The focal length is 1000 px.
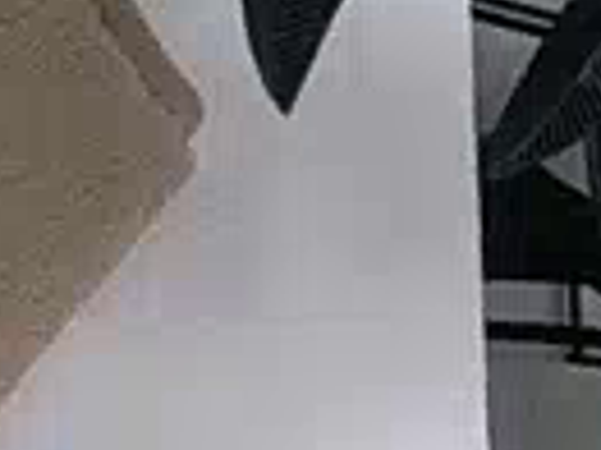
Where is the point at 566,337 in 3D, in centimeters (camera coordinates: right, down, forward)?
(43.9, 19.0, 172.2)

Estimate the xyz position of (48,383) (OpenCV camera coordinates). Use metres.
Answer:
(-0.088, 0.055, 0.336)

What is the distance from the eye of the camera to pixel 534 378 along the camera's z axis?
2832 millimetres

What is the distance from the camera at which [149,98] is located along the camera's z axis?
0.976 ft

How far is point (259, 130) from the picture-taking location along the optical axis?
432 mm

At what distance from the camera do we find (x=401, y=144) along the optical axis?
1.738 feet

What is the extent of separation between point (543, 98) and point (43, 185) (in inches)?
7.24

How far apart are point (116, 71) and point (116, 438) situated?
0.475 ft

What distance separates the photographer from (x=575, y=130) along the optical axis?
368mm

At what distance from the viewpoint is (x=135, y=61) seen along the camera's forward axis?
0.30m

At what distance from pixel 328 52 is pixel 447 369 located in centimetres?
20.1

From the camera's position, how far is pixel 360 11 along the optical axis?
499 mm

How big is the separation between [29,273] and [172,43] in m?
0.14

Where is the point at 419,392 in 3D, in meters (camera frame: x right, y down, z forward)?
(0.063, 0.091, 0.549)

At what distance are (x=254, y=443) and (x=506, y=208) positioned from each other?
1676 millimetres

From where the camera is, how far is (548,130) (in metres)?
0.37

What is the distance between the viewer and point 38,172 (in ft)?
0.90
